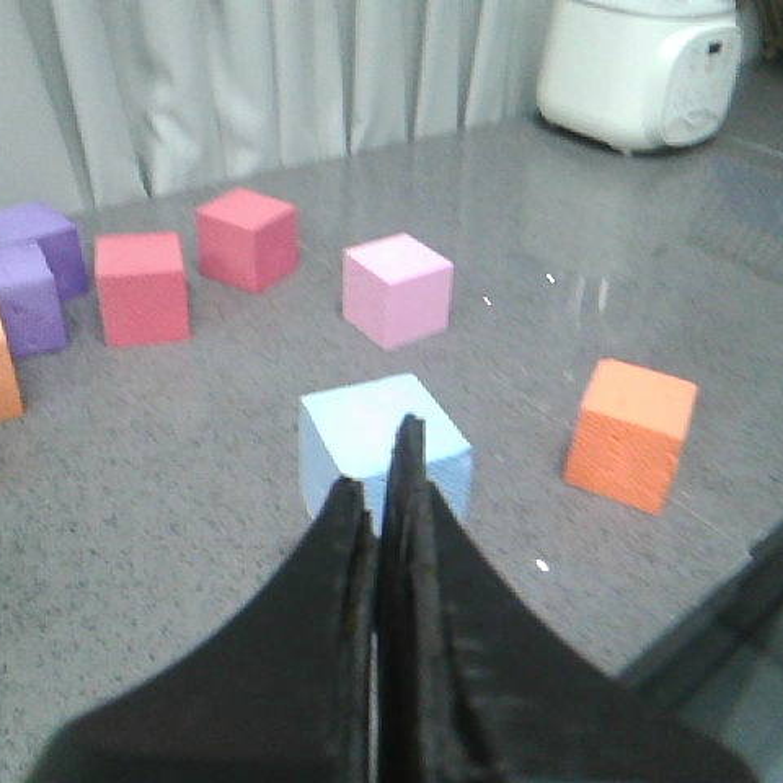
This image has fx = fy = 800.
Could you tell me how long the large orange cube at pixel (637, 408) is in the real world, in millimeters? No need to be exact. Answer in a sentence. I make the large orange cube at pixel (637, 408) about 81 mm.
